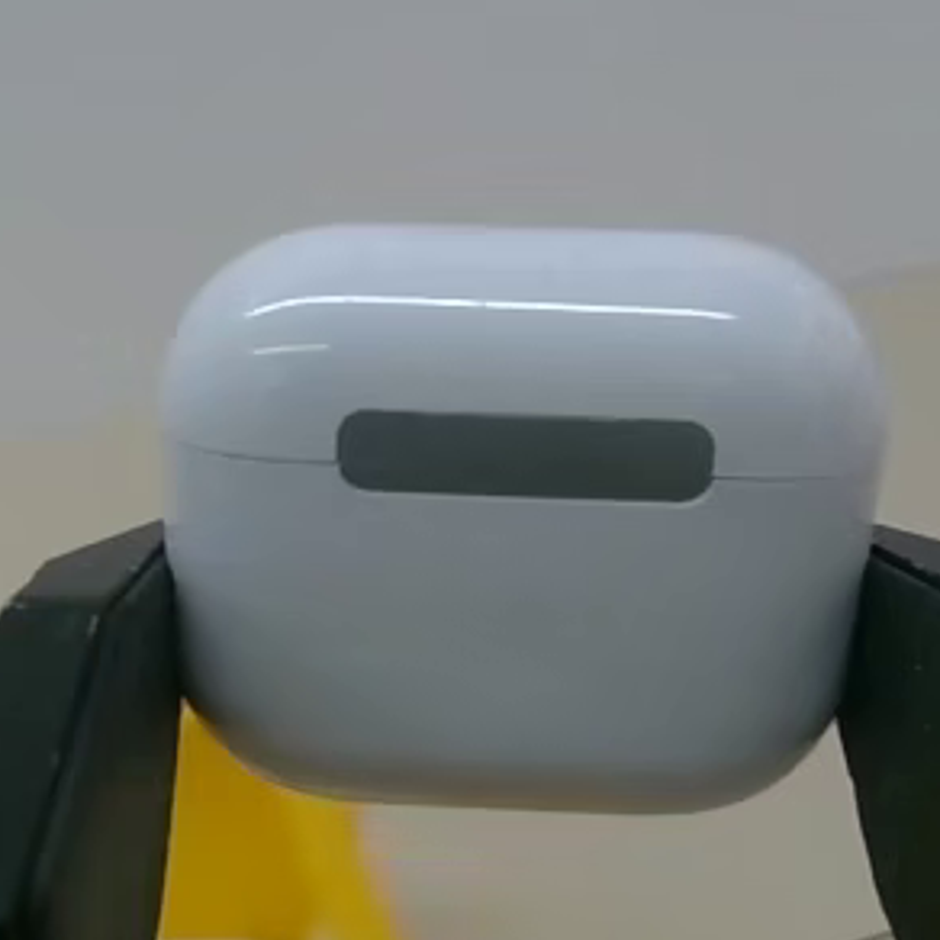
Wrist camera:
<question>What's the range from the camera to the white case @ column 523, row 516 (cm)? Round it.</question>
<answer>8 centimeters</answer>
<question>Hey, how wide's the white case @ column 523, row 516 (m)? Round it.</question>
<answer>0.05 meters</answer>
